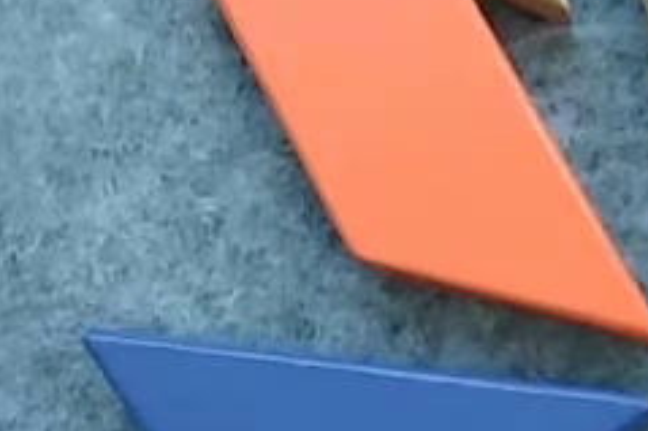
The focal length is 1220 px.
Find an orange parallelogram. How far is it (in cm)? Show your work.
Position in the image: (443, 180)
Endpoints: (316, 182), (511, 69)
Apparent size = √((511 - 316)² + (182 - 69)²) = 225 px
Physical size ≈ 2.5 cm
Distance from the camera = focal length · physical size / apparent size = 1220 · 2.5 / 225 = 13.6 cm
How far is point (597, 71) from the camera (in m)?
0.141
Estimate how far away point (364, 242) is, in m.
0.135
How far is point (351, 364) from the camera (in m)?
0.134
